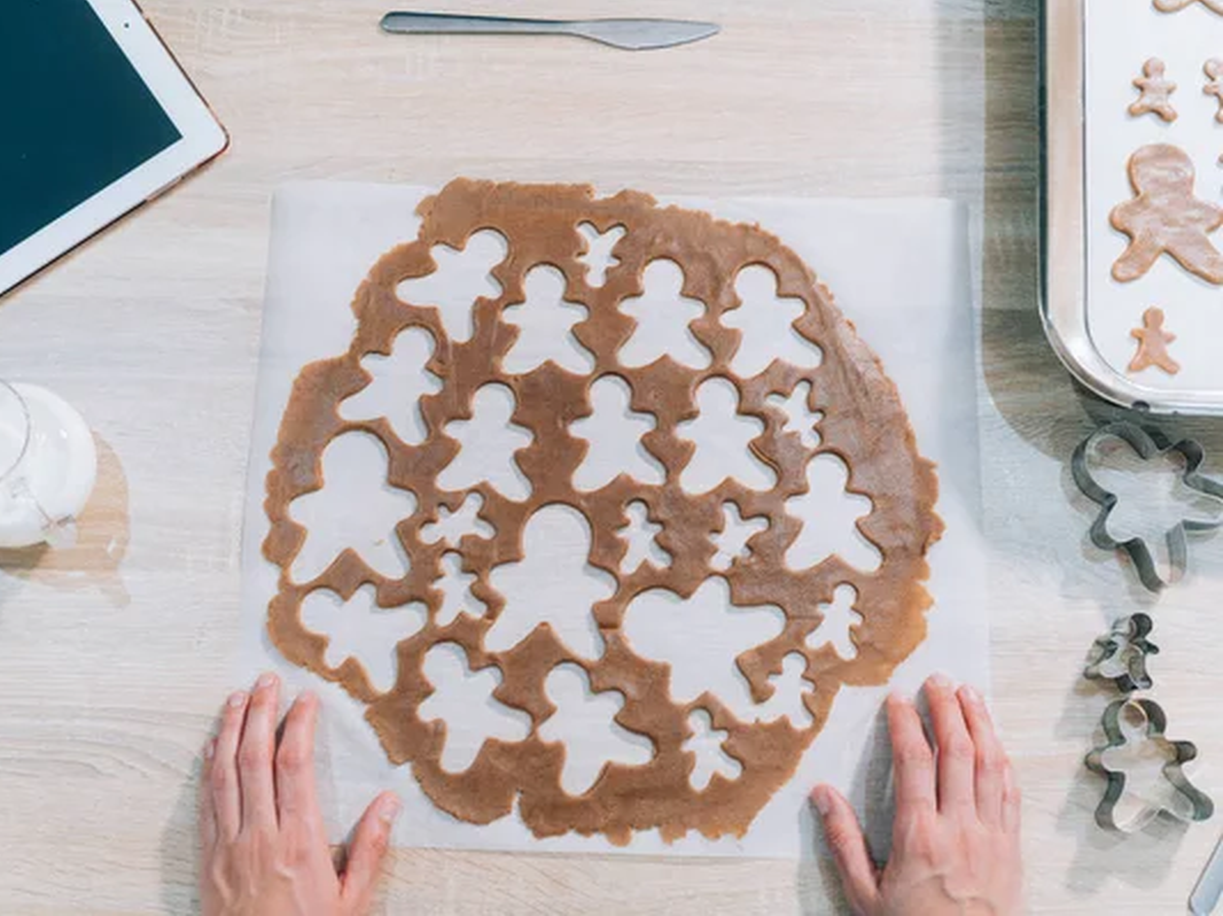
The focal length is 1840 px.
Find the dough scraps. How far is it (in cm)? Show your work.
Position in the image: (604, 510)
Edge pixels: (434, 198), (769, 795)
Apparent span = √((769 − 434)² + (795 − 198)²) = 685 px
Physical span ≈ 38.7 cm
Depth = focal length × physical span ÷ apparent span = 1840 × 38.7 ÷ 685 = 104.0 cm
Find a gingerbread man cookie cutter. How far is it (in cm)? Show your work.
Position in the image: (1171, 770)
Edge pixels: (1116, 703), (1187, 823)
Apparent span = √((1187 − 1116)² + (823 − 703)²) = 139 px
Physical span ≈ 7.6 cm
Depth = focal length × physical span ÷ apparent span = 1840 × 7.6 ÷ 139 = 100.6 cm
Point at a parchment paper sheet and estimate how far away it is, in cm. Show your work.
Position in the image: (889, 315)
Edge pixels: (248, 494), (978, 467)
Apparent span = √((978 − 248)² + (494 − 467)²) = 730 px
Physical span ≈ 42.2 cm
Depth = focal length × physical span ÷ apparent span = 1840 × 42.2 ÷ 730 = 106.4 cm
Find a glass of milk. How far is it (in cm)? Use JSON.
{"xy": [5, 460], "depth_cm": 98.5}
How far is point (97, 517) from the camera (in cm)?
103.9
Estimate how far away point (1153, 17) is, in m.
1.049
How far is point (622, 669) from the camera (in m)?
1.022
